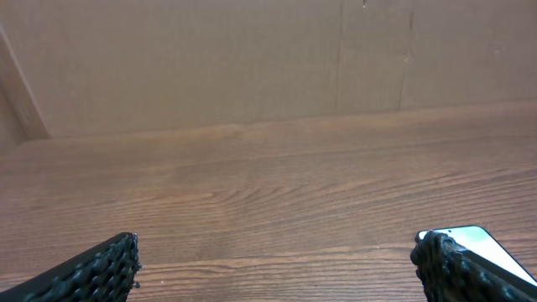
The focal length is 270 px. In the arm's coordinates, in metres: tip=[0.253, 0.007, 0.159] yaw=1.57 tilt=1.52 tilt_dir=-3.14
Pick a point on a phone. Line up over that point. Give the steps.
Phone: pixel (471, 236)
Going straight down, the gripper lands: below the picture
Offset right in the picture ≈ 0.209 m
Offset up in the picture ≈ 0.144 m
Picture right, in the arm's axes = (cos(yaw), sin(yaw)) = (cos(1.57), sin(1.57)) = (0.001, 1.000)
Picture up, in the arm's axes = (-sin(yaw), cos(yaw)) = (-1.000, 0.001)
Move = offset right · picture right + offset up · picture up = 0.209 · (0.001, 1.000) + 0.144 · (-1.000, 0.001) = (-0.144, 0.209) m
Target = tip + move = (0.253, 0.007) + (-0.144, 0.209) = (0.109, 0.216) m
Length of the move = √((-0.144)² + 0.209²) = 0.254 m
Lined up already (within 0.02 m)? 0.254 ≥ 0.02, so no
